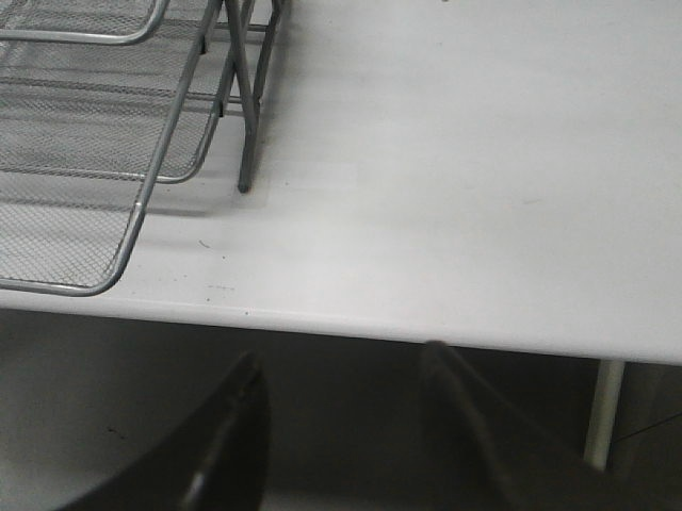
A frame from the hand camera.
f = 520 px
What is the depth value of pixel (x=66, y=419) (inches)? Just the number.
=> 43.3
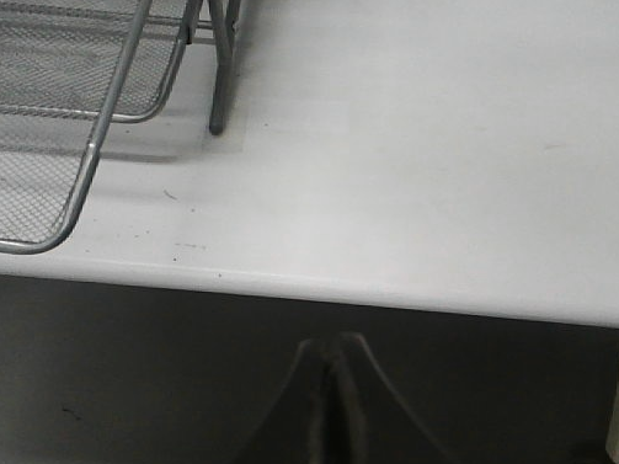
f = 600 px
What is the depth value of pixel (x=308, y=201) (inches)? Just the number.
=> 16.5
